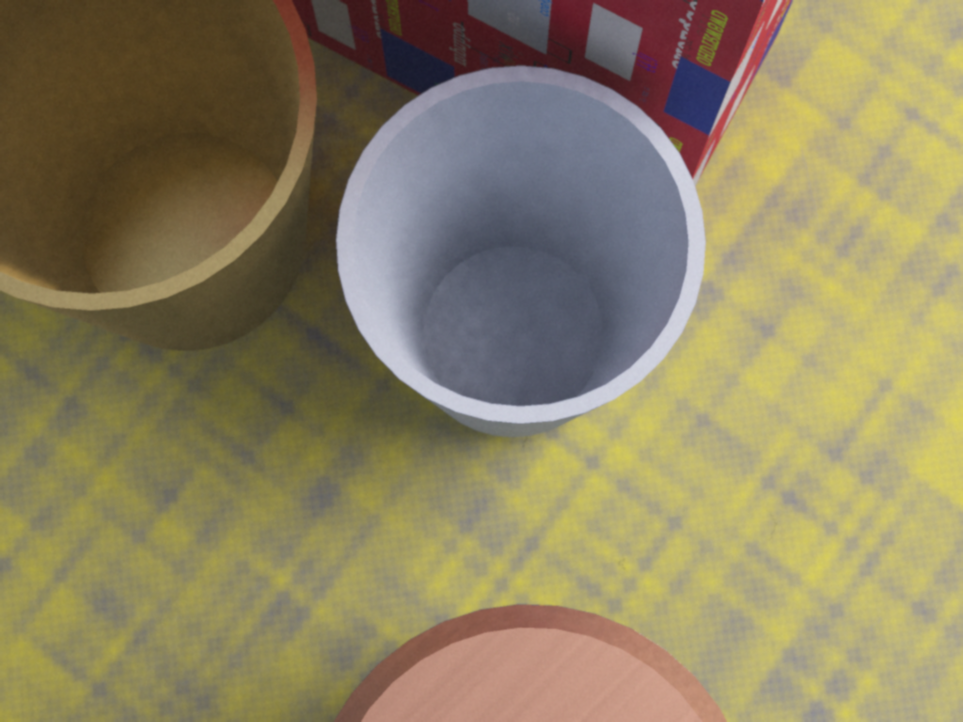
range to the cup at pixel (520,247) (mm)	404
the spot at pixel (422,683) camera range (mm)	281
the spot at pixel (501,204) depth (from camera) (mm)	380
lens-to-spot at pixel (928,465) distance (mm)	398
more remote of the spot at pixel (398,341) and the spot at pixel (765,448)	spot at pixel (765,448)
